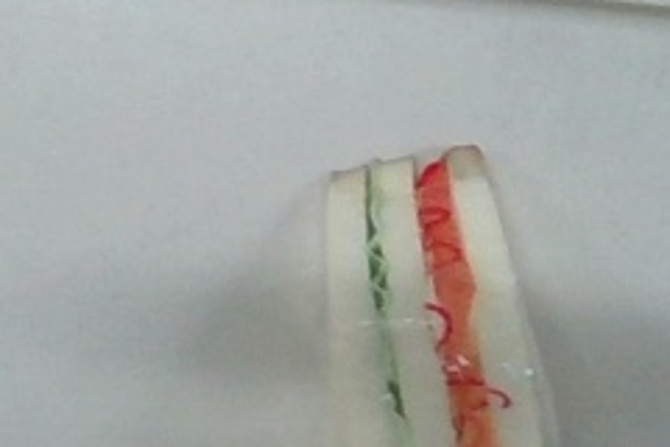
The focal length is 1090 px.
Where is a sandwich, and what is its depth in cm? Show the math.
Pixel: (442, 417)
Edges: (328, 424), (551, 410)
Size in pixels = √((551 − 328)² + (424 − 410)²) = 223 px
True size ≈ 5.9 cm
Distance from the camera = focal length × true size ÷ size in pixels = 1090 × 5.9 ÷ 223 = 28.8 cm
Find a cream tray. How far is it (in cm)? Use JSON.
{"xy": [110, 266], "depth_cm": 34.8}
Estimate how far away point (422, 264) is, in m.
0.307
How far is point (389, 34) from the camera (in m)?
0.323
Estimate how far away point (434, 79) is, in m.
0.324
